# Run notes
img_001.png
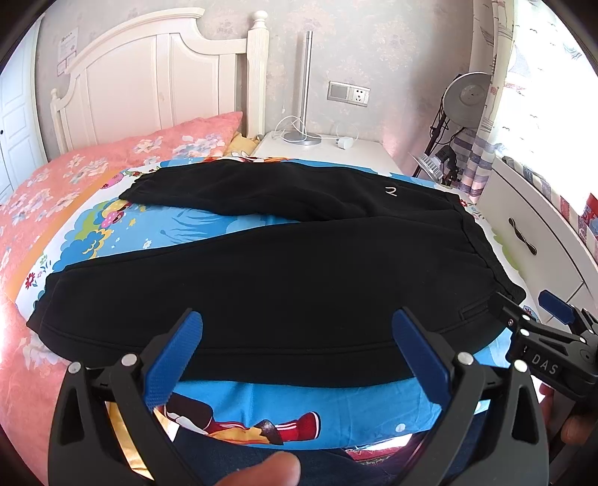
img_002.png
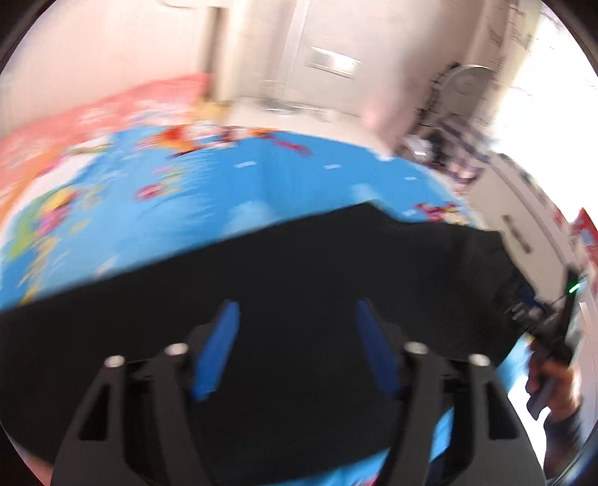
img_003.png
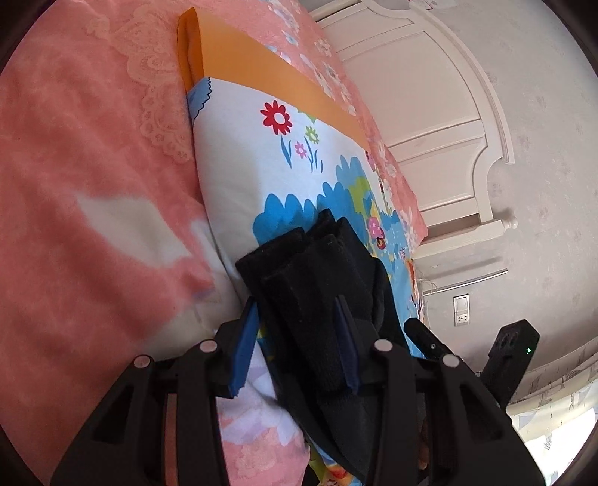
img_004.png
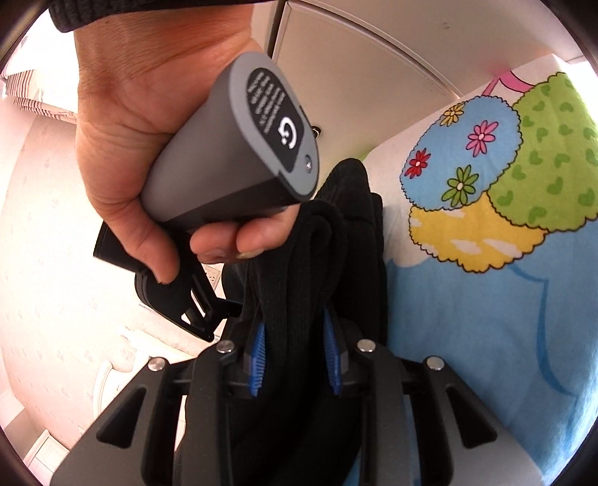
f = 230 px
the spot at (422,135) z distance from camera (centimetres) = 14.3
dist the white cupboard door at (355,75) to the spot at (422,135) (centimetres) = 6.9
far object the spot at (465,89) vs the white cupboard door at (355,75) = white cupboard door at (355,75)
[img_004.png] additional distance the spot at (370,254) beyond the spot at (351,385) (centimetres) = 5.1
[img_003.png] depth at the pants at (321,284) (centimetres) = 13.1
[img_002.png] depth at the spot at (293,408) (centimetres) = 13.9
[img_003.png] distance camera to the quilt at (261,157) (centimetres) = 15.2
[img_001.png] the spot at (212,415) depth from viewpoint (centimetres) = 17.9
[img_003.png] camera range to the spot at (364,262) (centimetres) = 19.0
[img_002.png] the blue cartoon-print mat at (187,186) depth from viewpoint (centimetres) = 26.8
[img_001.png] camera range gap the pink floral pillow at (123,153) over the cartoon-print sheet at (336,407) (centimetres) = 47.9
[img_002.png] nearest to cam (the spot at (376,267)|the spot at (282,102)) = spot at (376,267)
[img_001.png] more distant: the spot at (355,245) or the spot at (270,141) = spot at (270,141)
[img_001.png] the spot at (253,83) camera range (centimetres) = 71.8
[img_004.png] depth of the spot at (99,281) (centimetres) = 81.5
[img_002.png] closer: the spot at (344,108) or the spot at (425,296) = spot at (425,296)
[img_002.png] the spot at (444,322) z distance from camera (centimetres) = 20.1
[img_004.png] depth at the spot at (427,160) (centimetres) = 12.9
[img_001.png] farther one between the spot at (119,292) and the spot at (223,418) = spot at (119,292)
